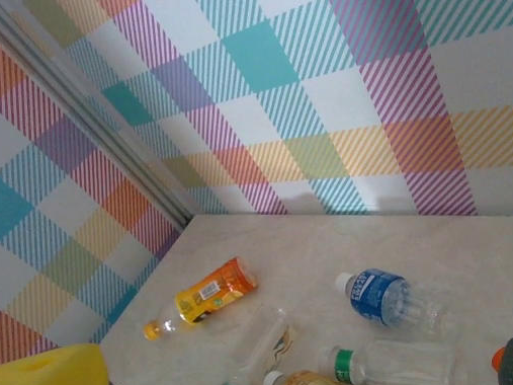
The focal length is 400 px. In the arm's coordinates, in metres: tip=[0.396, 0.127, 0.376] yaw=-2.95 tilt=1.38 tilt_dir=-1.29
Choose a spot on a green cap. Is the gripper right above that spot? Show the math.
Green cap: pixel (343, 366)
Going straight down, the gripper lands: below the picture
Error right in the picture: about -0.098 m
Error up in the picture: about 0.190 m
Picture right, in the arm's axes = (cos(yaw), sin(yaw)) = (cos(-2.95), sin(-2.95)) = (-0.982, -0.190)
Picture up, in the arm's axes = (-sin(yaw), cos(yaw)) = (0.190, -0.982)
Move = error right * picture right + error up * picture up = -0.098 * (-0.982, -0.190) + 0.190 * (0.190, -0.982) = (0.132, -0.168) m
Target = tip + move = (0.396, 0.127) + (0.132, -0.168) = (0.528, -0.041) m
Distance to move = sqrt(0.132^2 + (-0.168)^2) = 0.214 m
Lined up (within 0.02 m)? 0.214 >= 0.02, so no
